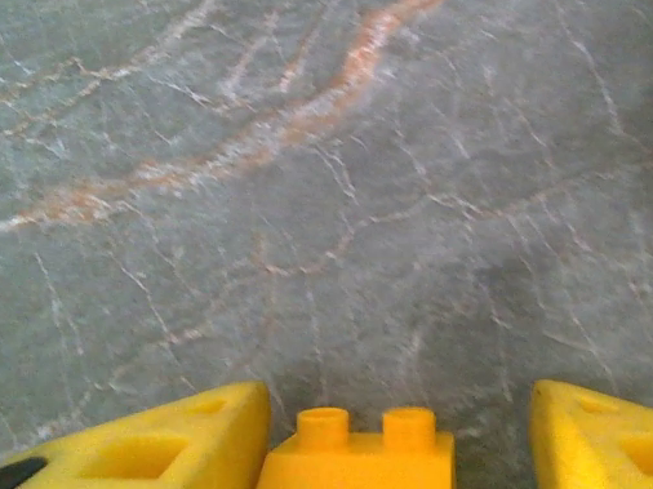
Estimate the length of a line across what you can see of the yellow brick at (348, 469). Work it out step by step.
Real size ≈ 3.1 cm
Endpoints: (262, 469), (454, 469)
Size in the image = 454 − 262 = 192 px
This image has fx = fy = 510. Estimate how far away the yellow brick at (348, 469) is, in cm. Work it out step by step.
Distance = focal length × real size / size in the image = 510 × 3.1 / 192 = 8.2 cm
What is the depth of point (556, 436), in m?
0.080
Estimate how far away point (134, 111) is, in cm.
11.9
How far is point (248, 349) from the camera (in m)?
0.105
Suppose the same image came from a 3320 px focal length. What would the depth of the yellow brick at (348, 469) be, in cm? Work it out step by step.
Distance = focal length × real size / size in the image = 3320 × 3.1 / 192 = 53.6 cm
